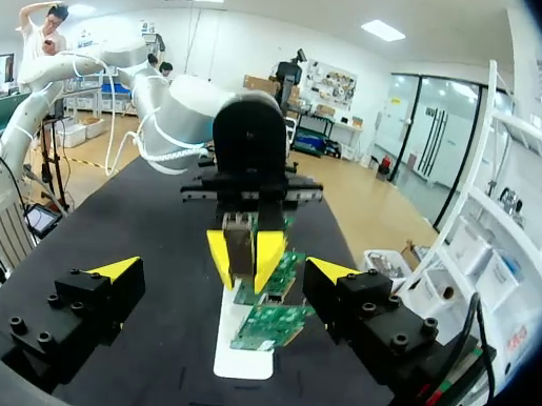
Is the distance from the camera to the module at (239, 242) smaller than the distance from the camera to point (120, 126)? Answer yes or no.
Yes
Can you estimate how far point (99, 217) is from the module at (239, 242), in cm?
~44.4cm
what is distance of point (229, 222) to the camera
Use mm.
~108mm
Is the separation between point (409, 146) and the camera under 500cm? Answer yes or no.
Yes
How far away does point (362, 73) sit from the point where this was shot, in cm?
~393.7cm
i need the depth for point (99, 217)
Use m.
~0.381m
